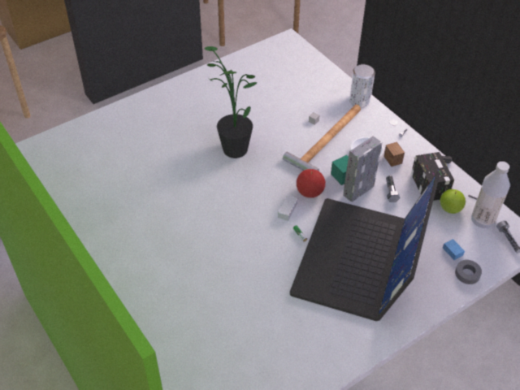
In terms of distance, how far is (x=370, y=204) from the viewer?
1.99 metres

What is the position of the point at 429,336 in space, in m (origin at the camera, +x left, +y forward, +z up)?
(-0.586, 2.505, -0.490)

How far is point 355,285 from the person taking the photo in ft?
5.88

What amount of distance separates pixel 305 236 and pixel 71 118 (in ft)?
5.57

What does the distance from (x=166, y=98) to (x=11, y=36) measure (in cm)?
167.4

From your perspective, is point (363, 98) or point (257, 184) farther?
point (363, 98)

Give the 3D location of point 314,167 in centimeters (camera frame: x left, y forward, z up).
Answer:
(-15.4, 203.9, 7.7)

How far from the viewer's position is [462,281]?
5.951 feet

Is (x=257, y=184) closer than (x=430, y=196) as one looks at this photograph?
No

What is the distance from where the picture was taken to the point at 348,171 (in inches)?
75.82

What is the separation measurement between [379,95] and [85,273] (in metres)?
1.97

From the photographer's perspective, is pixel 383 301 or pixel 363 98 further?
pixel 363 98

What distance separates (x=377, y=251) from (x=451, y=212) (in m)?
0.25

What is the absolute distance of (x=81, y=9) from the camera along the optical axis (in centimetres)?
292.6

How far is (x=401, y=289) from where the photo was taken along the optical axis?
5.296ft

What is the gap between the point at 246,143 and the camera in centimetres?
206.0

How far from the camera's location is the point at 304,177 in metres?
1.96
